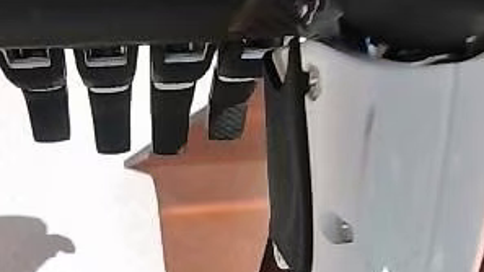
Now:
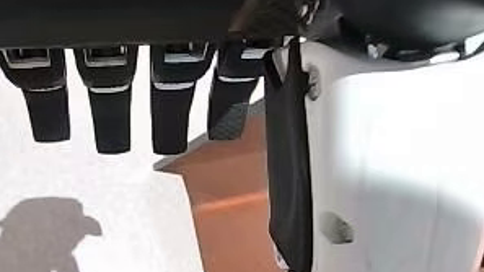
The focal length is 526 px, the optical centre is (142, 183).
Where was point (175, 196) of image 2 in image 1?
[143, 199]
